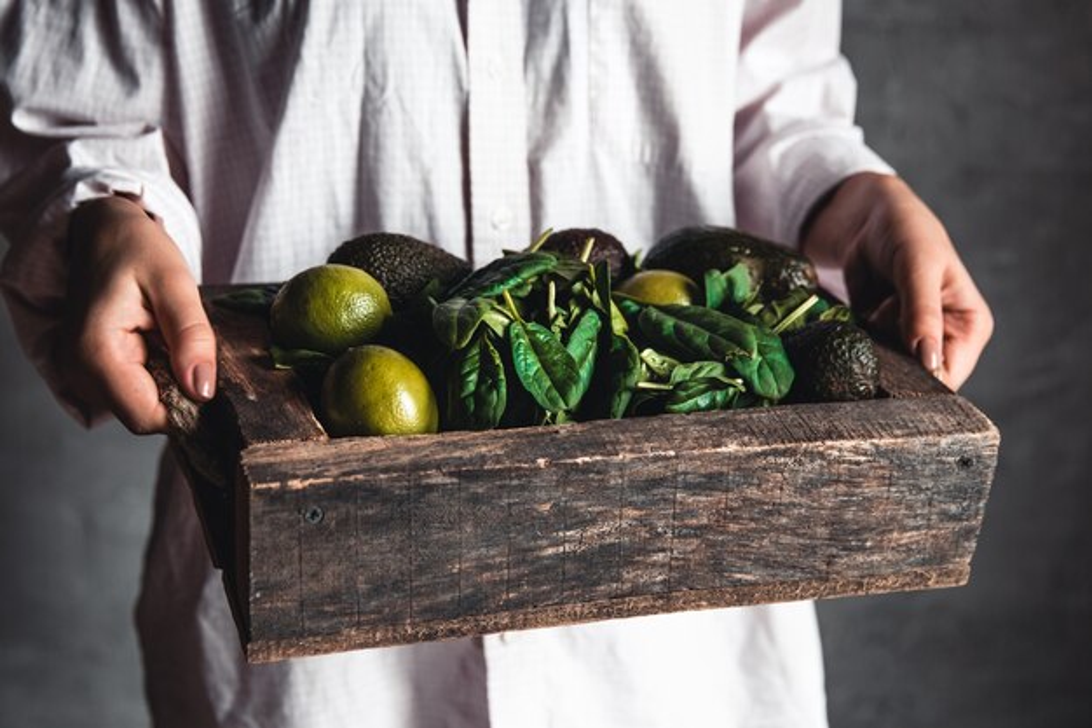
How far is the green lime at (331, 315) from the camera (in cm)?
77.5
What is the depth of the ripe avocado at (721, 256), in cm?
91.8
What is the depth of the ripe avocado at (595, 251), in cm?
92.2
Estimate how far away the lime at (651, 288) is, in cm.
86.9
